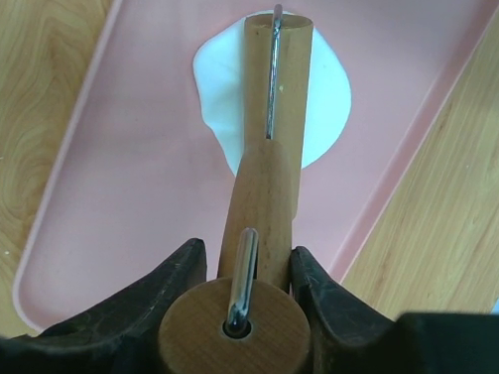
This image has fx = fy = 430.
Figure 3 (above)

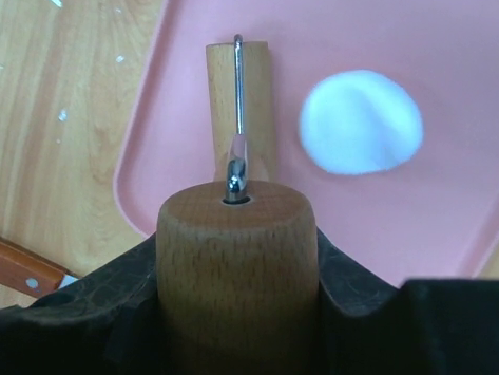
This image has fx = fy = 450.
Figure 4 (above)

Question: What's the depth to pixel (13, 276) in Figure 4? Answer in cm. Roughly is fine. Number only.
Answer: 28

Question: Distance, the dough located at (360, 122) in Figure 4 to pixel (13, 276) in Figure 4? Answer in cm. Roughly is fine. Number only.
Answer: 22

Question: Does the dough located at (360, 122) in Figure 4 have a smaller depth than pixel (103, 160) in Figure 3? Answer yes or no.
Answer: No

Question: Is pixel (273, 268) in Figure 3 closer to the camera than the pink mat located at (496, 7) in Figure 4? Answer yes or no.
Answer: Yes

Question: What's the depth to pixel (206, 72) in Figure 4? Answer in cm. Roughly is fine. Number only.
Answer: 24

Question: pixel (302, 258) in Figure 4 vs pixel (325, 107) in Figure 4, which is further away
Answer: pixel (325, 107) in Figure 4

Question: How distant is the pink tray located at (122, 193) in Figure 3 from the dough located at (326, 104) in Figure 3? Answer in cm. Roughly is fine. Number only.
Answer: 13

